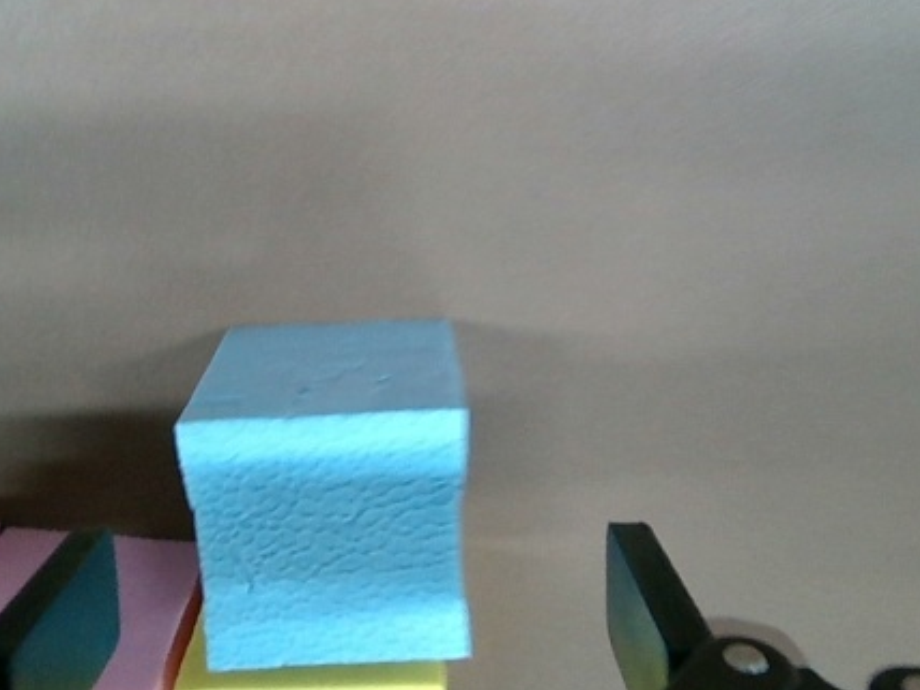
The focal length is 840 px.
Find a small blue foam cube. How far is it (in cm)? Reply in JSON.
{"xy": [329, 519], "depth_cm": 16.8}
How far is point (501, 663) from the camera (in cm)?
25.3
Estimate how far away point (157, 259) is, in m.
0.220
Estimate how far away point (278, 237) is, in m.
0.219
